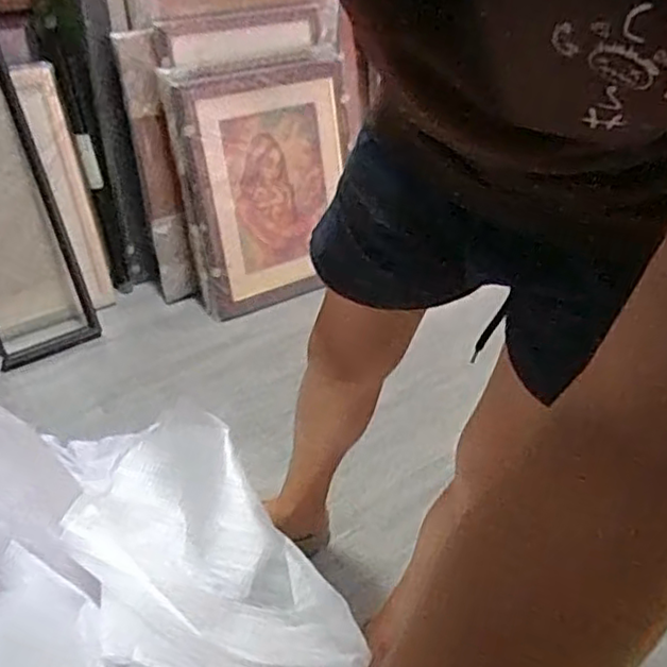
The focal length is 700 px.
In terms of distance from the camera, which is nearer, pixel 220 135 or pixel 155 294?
pixel 220 135

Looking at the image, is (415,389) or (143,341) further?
(143,341)

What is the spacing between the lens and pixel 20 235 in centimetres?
152.0

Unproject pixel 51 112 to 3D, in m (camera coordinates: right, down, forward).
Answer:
(-0.581, -0.457, 1.447)

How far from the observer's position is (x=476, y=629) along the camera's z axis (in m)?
0.266

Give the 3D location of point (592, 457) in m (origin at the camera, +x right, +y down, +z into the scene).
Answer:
(0.097, 0.047, 0.263)

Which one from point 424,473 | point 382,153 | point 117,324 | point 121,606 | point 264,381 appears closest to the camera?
point 382,153

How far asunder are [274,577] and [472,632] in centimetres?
78.2

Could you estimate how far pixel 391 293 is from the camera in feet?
2.259

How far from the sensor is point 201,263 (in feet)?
5.094

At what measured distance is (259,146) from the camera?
153.4 cm

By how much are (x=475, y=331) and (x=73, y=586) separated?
0.887m

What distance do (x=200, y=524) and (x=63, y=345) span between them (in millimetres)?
641

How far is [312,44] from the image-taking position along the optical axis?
1.590m

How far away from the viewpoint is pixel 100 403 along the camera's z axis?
136.6 cm

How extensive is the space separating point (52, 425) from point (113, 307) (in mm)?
354

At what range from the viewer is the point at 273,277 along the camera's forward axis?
64.02 inches

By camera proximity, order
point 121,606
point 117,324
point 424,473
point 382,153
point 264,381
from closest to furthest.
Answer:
point 382,153, point 121,606, point 424,473, point 264,381, point 117,324

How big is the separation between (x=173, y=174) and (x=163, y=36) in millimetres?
274

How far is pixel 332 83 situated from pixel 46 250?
74.7cm

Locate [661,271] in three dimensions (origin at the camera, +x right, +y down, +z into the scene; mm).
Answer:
(119, -23, 254)

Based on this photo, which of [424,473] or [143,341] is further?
[143,341]

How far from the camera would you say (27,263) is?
1.533 metres
